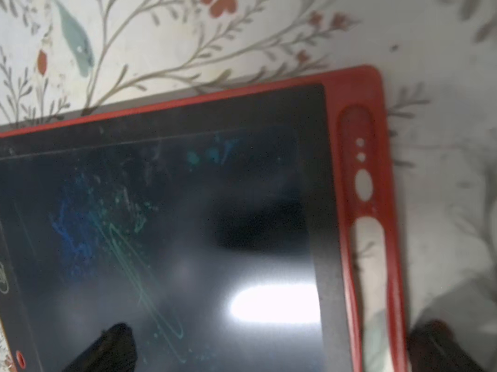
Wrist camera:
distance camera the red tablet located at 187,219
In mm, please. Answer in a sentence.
Looking through the camera, the red tablet located at 187,219 is about 118 mm away.
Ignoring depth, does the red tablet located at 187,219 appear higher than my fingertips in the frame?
Yes.
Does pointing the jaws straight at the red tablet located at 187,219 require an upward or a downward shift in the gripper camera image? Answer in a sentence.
To point straight at the red tablet located at 187,219, the robot's hand shifts in its camera picture up.
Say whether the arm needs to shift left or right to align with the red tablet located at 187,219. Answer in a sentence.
With respect to the fingers, the red tablet located at 187,219 is located on the left.
